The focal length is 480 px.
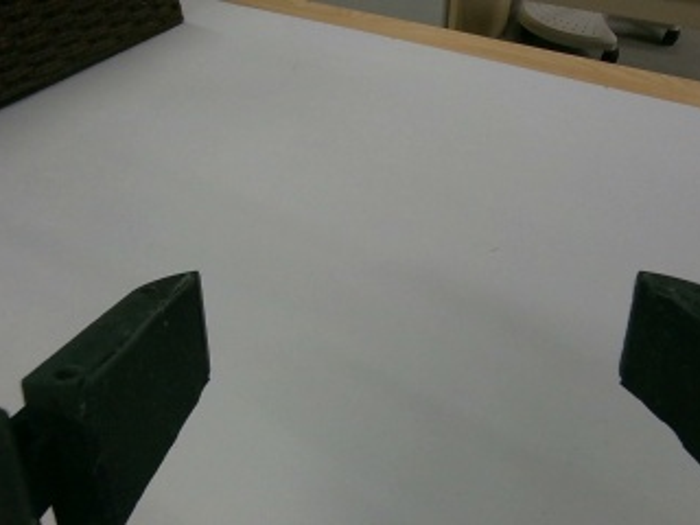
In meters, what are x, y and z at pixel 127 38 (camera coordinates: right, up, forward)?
(-0.210, 0.213, 0.458)

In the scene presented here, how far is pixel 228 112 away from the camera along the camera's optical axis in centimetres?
37.4

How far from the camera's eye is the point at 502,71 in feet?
1.308

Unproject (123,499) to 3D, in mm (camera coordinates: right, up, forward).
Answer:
(-32, -34, 69)

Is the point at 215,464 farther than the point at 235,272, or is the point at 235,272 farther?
the point at 235,272

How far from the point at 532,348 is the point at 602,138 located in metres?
0.192

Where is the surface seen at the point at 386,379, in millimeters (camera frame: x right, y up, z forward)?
(16, -52, 210)

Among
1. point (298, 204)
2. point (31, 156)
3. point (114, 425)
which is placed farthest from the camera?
point (31, 156)

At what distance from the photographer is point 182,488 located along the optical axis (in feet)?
0.603

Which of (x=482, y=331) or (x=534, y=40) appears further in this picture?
(x=534, y=40)

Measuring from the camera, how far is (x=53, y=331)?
239mm

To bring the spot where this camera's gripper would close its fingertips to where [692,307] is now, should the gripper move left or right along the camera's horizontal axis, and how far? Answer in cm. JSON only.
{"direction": "right", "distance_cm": 4.3}

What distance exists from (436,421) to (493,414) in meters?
0.024

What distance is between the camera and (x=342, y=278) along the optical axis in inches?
9.91

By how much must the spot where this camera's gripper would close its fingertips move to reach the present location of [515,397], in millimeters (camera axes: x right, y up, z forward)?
(57, -51, 88)

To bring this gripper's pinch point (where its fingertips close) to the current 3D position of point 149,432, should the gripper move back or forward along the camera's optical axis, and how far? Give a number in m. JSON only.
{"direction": "back", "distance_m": 0.037}

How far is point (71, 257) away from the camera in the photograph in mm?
274

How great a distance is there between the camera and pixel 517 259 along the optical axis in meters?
0.254

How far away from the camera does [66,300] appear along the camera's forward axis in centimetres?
25.2

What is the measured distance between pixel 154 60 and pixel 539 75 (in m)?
0.345

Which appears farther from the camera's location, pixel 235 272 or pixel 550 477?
pixel 235 272

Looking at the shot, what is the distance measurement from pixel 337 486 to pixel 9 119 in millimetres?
387

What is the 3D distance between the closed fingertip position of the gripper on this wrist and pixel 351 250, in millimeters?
155

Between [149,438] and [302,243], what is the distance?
7.86 inches

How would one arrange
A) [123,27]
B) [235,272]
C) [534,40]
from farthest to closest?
[534,40] → [123,27] → [235,272]

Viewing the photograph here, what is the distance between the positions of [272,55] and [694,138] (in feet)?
1.154

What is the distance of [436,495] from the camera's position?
0.577 ft
